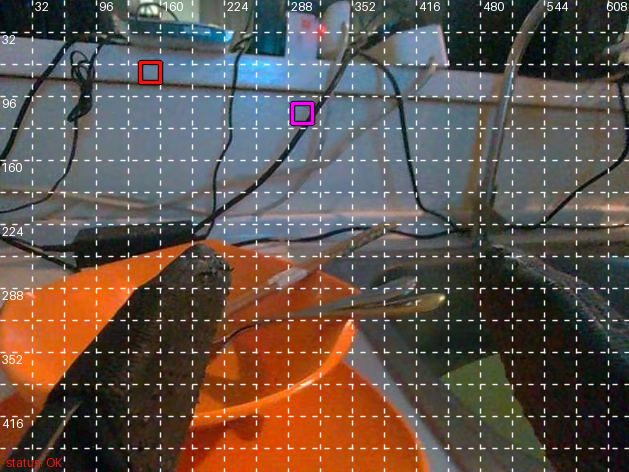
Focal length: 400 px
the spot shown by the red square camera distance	0.440 m
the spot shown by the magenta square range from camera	0.494 m
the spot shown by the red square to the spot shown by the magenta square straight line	0.178 m
